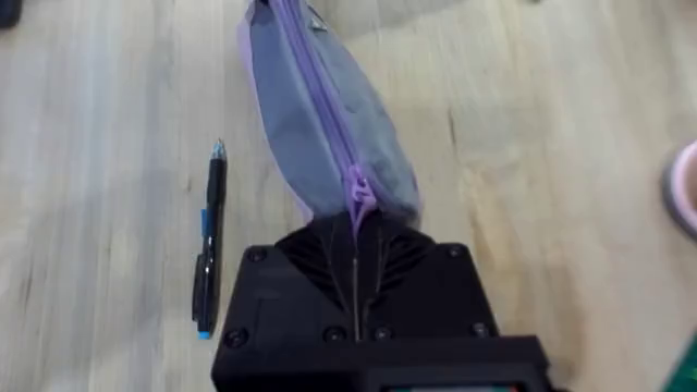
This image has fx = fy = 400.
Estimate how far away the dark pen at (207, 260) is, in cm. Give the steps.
Actual size ≈ 14.7 cm
Endpoints: (202, 338), (216, 143)
Apparent size = sqrt((216 - 202)^2 + (338 - 143)^2) = 196 px
Distance from the camera = focal length * actual size / apparent size = 400 * 14.7 / 196 = 30.0 cm
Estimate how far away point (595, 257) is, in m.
0.280
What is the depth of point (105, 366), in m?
0.284
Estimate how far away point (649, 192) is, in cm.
28.9
